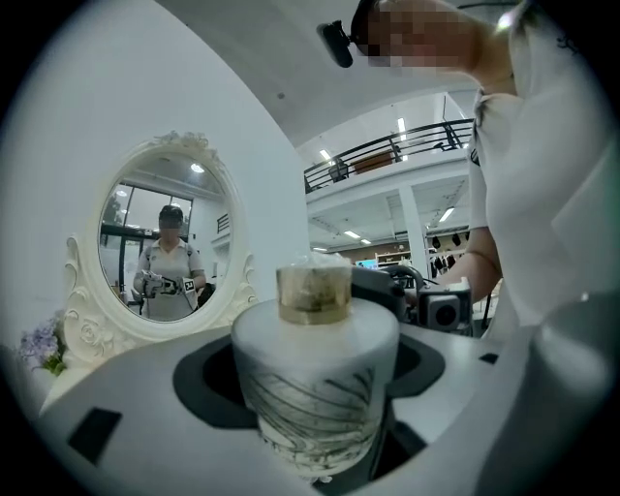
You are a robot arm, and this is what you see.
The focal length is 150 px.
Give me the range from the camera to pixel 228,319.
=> 49.2 centimetres.
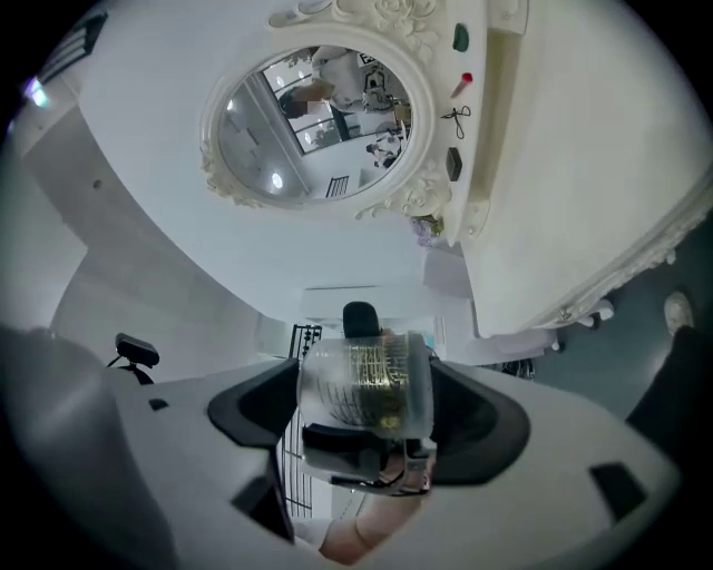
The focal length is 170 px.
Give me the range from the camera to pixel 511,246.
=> 33.7 centimetres.
